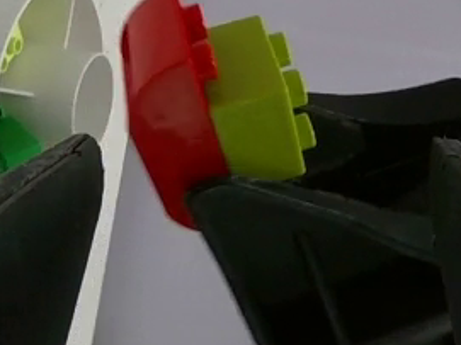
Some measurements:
The lime studded brick seen at (x=256, y=96), length end to end? Write numbers in words. Forty-two millimetres
What's the straight distance from the lime studded brick seen at (x=256, y=96) over to the curved red plastic brick seen at (x=169, y=63)? Write numbers in words. Twenty-two millimetres
